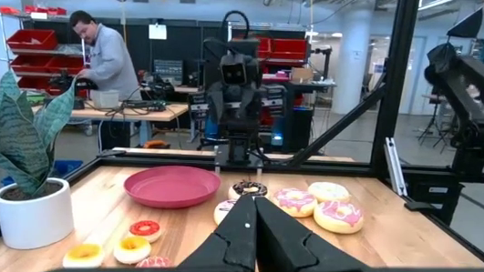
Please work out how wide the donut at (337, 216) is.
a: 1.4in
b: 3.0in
b: 3.0in
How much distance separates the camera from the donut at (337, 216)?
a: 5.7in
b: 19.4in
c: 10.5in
b: 19.4in
